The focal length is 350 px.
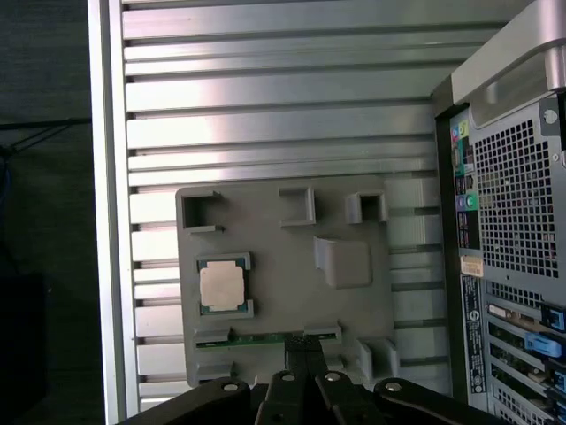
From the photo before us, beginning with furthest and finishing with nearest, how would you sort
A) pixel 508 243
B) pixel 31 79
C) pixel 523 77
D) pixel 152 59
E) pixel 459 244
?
pixel 31 79 → pixel 152 59 → pixel 459 244 → pixel 508 243 → pixel 523 77

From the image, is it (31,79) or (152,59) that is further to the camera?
(31,79)

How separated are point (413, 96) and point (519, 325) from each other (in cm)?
24.4

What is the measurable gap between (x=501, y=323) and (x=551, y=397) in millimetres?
81

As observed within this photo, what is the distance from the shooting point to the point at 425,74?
14.89 inches

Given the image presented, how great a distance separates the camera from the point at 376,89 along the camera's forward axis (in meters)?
0.377

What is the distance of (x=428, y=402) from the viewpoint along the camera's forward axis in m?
0.099

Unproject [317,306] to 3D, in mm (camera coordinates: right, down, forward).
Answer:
(38, 94, 364)

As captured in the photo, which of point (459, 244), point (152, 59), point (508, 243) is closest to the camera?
point (508, 243)

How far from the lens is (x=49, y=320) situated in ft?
3.915

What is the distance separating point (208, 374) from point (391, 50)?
38.5 cm

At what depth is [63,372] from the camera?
1189 millimetres

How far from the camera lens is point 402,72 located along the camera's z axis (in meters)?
0.378

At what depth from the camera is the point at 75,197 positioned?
1217mm

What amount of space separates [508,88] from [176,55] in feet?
1.042

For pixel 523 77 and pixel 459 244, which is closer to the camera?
pixel 523 77

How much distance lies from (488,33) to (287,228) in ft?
1.008

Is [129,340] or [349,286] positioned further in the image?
[129,340]

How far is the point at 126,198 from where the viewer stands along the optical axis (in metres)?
0.372

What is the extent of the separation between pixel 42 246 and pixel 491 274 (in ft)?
4.451

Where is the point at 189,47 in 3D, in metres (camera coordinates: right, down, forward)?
(-0.099, -0.182, 0.378)

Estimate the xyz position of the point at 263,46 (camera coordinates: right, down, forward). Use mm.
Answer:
(-19, -183, 378)

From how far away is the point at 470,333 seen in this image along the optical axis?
0.354 metres
